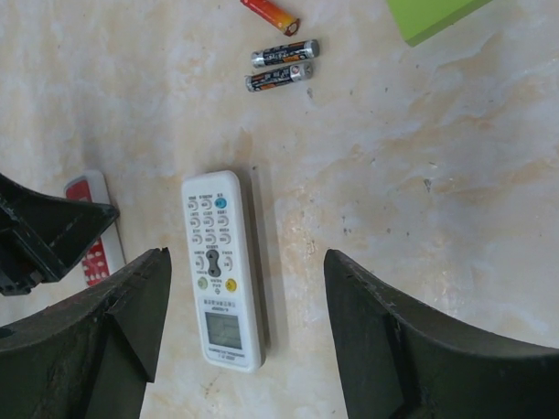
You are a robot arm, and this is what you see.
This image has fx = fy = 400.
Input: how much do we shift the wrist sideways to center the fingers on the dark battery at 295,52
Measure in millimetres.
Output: right: 28
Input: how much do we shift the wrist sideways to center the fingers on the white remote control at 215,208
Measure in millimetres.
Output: left: 21
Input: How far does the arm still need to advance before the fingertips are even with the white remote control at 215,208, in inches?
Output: 3.2
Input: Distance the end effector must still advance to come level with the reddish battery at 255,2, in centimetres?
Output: 16.3
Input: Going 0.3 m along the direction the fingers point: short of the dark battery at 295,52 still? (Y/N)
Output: N
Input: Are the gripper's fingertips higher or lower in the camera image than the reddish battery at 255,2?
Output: lower
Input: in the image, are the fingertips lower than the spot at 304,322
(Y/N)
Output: N
